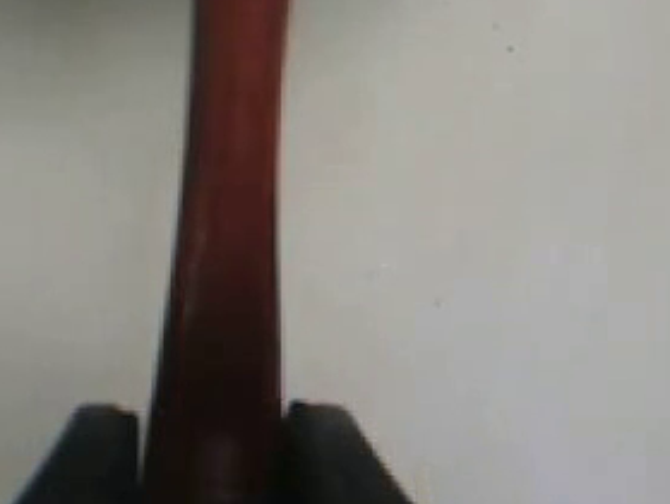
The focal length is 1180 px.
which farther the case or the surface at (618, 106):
Not found.
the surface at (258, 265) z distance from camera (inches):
4.1
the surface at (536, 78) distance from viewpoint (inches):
9.8
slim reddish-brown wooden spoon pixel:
(236, 10)
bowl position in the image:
Bowl not found.
